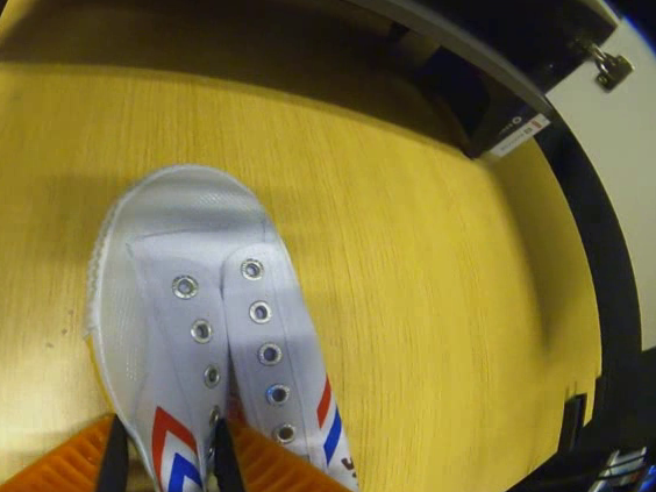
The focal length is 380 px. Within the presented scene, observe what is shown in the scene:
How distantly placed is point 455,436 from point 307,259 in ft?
0.562

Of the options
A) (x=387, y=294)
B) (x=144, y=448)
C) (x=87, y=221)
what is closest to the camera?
(x=144, y=448)

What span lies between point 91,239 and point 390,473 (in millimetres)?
217

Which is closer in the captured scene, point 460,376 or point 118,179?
point 118,179

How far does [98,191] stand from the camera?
5.93 inches

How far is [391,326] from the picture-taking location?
0.213 m

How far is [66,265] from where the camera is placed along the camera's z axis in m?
0.130

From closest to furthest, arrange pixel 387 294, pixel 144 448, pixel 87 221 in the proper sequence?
pixel 144 448 < pixel 87 221 < pixel 387 294

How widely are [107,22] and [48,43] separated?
56 mm

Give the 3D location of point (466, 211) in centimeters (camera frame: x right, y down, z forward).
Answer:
(12.4, -3.5, 30.8)

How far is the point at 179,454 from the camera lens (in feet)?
0.339

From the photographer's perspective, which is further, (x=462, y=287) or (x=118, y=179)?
(x=462, y=287)

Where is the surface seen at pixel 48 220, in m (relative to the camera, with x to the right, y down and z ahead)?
(-0.123, -0.016, 0.132)

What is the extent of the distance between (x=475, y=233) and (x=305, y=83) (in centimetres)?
18.9

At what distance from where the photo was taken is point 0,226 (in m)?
0.118

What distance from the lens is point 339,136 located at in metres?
0.256

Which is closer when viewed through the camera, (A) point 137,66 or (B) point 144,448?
(B) point 144,448

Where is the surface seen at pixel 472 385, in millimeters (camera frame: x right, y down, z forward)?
(114, 103, 239)

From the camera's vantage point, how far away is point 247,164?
0.664 feet

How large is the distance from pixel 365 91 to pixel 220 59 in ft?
0.430

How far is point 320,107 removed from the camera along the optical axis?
10.27 inches

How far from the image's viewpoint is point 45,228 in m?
0.130

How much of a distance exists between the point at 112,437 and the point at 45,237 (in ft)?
0.342
